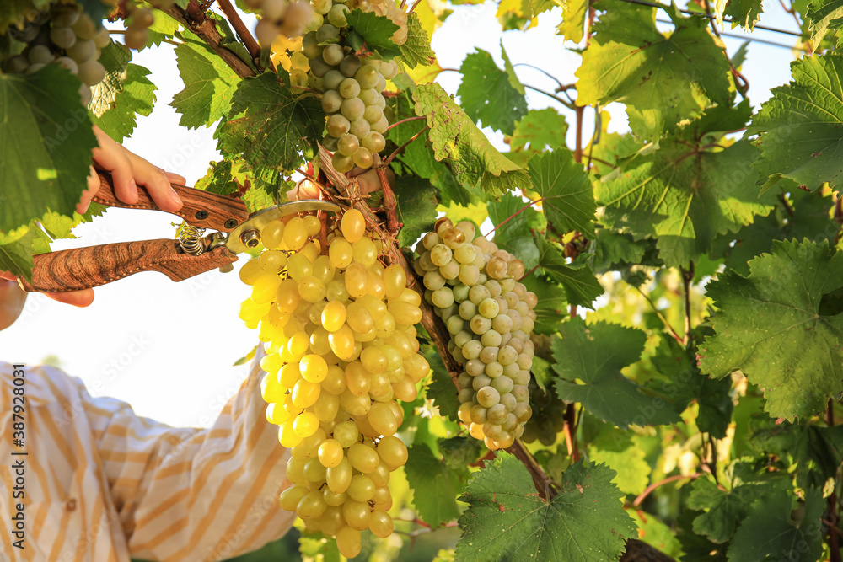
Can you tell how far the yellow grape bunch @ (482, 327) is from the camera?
Somewhere near 46.9 cm.
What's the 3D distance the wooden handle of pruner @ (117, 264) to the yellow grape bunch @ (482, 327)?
That's roughly 21.8 cm.
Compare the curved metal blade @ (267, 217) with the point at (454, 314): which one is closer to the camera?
The curved metal blade @ (267, 217), it seems.
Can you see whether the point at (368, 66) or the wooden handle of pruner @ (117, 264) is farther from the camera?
The wooden handle of pruner @ (117, 264) is further.
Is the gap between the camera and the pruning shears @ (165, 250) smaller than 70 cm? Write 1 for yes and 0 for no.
1
